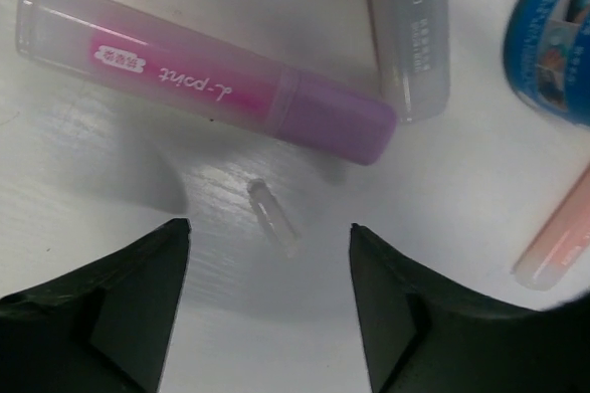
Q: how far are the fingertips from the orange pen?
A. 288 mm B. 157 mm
B

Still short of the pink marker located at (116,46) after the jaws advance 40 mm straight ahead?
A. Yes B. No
B

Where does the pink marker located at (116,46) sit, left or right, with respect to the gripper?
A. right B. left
B

